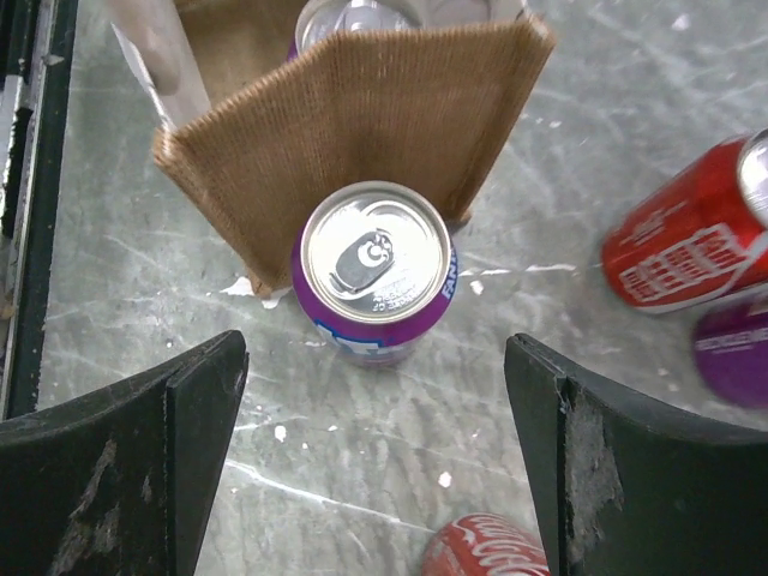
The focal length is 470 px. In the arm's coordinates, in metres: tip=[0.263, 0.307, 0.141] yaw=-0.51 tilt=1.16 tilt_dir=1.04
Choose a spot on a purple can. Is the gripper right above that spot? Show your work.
Purple can: at (375, 270)
Where the gripper would land: (380, 349)
Gap right in the picture ~ -0.003 m
Gap up in the picture ~ 0.027 m
Picture right, in the arm's axes = (cos(yaw), sin(yaw)) = (cos(-0.51), sin(-0.51)) = (0.873, -0.488)
Picture up, in the arm's axes = (-sin(yaw), cos(yaw)) = (0.488, 0.873)
Move = gap right * picture right + gap up * picture up = -0.003 * (0.873, -0.488) + 0.027 * (0.488, 0.873) = (0.011, 0.025) m
Goal = tip + move = (0.263, 0.307) + (0.011, 0.025) = (0.274, 0.332) m
Distance to move = sqrt(0.011**2 + 0.025**2) = 0.027 m
Lined up (within 0.02 m)? 0.027 >= 0.02, so no
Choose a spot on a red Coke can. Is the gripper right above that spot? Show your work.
Red Coke can: at (691, 246)
Where the gripper would land: (380, 349)
Gap right in the picture ~ 0.139 m
Gap up in the picture ~ 0.050 m
Picture right, in the arm's axes = (cos(yaw), sin(yaw)) = (cos(-0.51), sin(-0.51)) = (0.873, -0.488)
Picture up, in the arm's axes = (-sin(yaw), cos(yaw)) = (0.488, 0.873)
Move = gap right * picture right + gap up * picture up = 0.139 * (0.873, -0.488) + 0.050 * (0.488, 0.873) = (0.146, -0.024) m
Goal = tip + move = (0.263, 0.307) + (0.146, -0.024) = (0.409, 0.283) m
Distance to move = sqrt(0.146**2 + (-0.024)**2) = 0.148 m
Lined up (within 0.02 m)? 0.148 >= 0.02, so no
